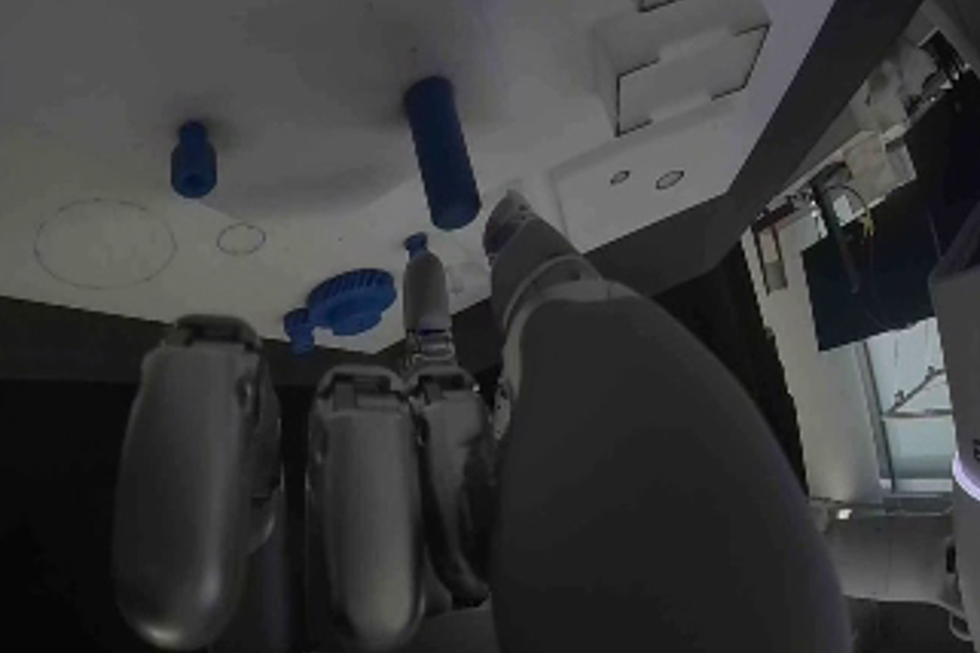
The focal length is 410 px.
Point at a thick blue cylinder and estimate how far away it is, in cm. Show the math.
Location: (444, 154)
Endpoints: (424, 79), (460, 227)
Span in the image = √((460 - 424)² + (227 - 79)²) = 152 px
True span ≈ 4.4 cm
Depth = focal length × true span / span in the image = 410 × 4.4 / 152 = 11.9 cm
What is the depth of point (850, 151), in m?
1.20
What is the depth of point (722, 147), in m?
0.27
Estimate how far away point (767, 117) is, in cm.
24.8
